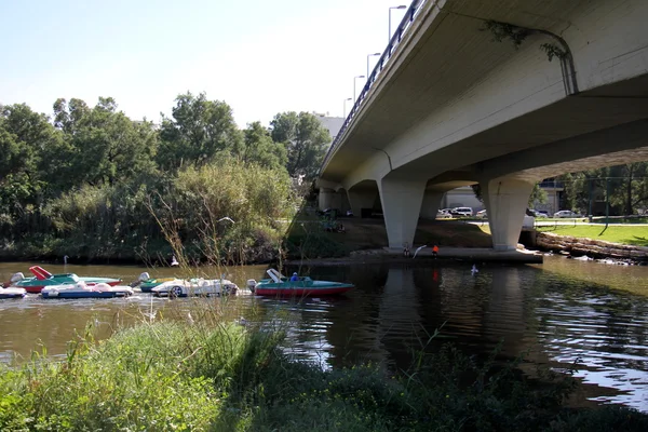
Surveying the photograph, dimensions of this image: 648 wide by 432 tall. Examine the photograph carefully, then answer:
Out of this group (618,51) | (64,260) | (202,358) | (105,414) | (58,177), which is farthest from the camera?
(58,177)

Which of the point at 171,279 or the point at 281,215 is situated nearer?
the point at 171,279

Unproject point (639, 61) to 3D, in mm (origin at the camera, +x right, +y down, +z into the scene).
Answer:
(4753, -2332, 8539)

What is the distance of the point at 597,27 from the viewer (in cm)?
972

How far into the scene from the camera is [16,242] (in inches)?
1586

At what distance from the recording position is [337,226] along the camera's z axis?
44.1 metres

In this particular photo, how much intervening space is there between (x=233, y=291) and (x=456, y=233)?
99.7 feet

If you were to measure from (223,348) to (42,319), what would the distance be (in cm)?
1199

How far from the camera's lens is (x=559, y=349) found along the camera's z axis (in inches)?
535

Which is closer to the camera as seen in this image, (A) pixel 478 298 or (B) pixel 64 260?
(A) pixel 478 298

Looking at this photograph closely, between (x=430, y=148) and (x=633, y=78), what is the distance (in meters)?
15.0

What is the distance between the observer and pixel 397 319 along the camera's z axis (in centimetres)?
1750

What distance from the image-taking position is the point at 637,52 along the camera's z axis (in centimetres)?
859

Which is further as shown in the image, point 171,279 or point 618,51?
point 171,279

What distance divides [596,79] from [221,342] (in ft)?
25.2

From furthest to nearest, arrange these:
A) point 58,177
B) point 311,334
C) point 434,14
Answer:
point 58,177 > point 311,334 > point 434,14

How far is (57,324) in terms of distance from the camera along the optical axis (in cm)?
1633

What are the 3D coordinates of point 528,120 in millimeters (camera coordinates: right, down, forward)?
(5324, -2487, 14766)

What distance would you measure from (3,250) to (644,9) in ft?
135

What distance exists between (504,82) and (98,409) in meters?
12.8

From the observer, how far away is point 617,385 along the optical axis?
10.6 m

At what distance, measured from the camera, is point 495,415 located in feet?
22.4

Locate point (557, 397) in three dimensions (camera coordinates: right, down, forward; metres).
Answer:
(3.26, 2.54, 7.92)
